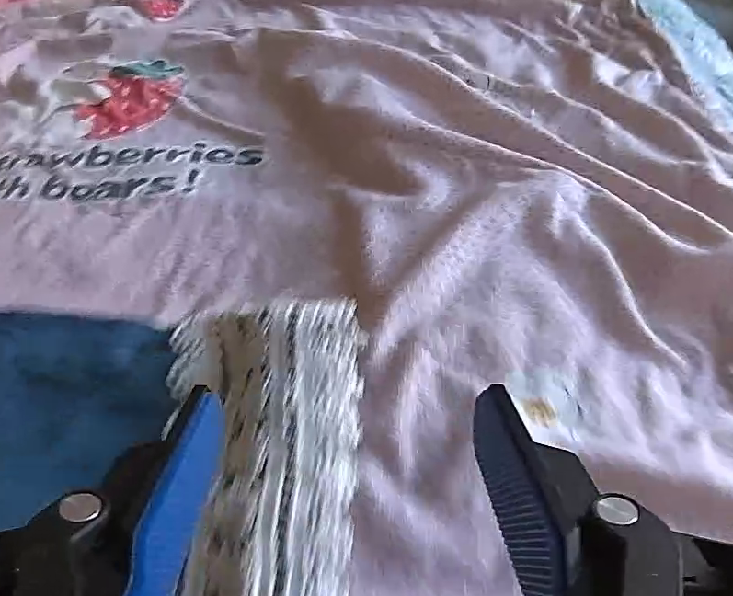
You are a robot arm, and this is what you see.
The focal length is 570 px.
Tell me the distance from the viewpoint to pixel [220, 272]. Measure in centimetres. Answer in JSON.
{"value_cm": 25.2}
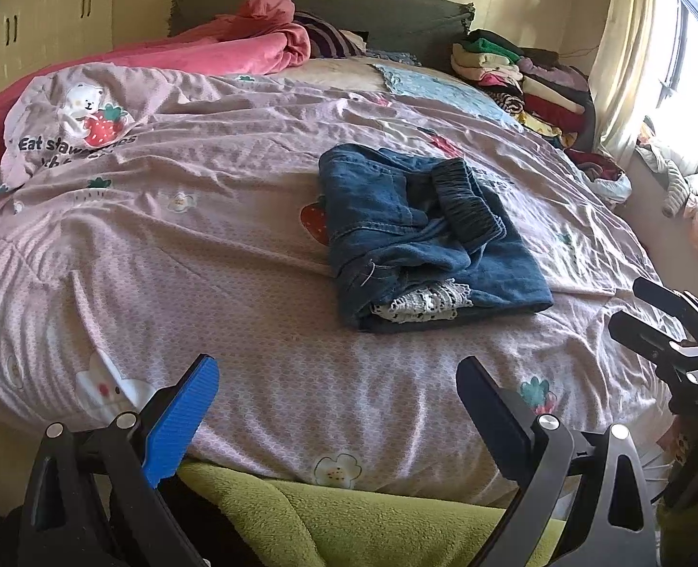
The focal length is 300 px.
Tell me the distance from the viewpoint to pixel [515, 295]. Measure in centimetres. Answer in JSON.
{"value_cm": 20.5}
